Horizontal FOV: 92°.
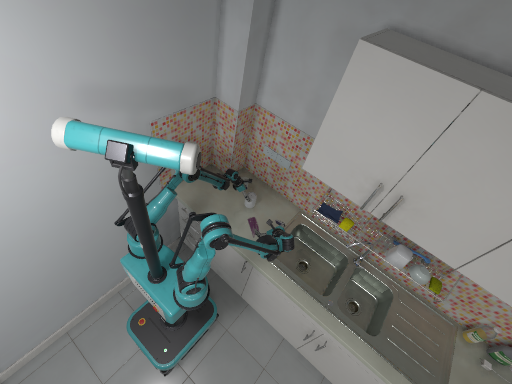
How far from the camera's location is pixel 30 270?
1.292 metres

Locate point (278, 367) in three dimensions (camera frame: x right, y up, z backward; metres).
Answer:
(0.177, -1.384, -1.938)

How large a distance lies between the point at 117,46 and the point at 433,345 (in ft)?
7.244

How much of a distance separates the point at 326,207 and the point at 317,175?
16.86 inches

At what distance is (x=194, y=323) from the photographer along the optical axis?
182.0 centimetres

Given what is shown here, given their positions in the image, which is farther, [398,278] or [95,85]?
[398,278]

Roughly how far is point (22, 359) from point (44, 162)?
1.531 metres

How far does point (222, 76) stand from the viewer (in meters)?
1.485

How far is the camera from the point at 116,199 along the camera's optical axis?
147.0cm

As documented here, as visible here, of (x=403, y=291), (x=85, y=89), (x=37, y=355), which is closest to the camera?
(x=85, y=89)

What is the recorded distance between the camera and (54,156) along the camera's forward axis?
3.443 ft

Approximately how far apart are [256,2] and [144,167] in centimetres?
106.1

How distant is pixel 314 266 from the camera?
70.90 inches

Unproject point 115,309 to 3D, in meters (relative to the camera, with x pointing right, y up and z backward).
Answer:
(-1.140, -0.954, -1.995)

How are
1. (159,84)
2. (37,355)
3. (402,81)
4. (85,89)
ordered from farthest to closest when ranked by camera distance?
(37,355) > (159,84) > (85,89) > (402,81)

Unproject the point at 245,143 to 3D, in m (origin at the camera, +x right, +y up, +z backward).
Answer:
(-0.080, 0.370, -1.876)

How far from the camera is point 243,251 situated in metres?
1.586

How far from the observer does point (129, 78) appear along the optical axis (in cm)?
110.4

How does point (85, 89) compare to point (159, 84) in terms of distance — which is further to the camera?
point (159, 84)

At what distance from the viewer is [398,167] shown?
978 millimetres

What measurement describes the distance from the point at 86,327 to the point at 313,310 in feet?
5.681

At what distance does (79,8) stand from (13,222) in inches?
36.25

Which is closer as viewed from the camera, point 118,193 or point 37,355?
point 118,193
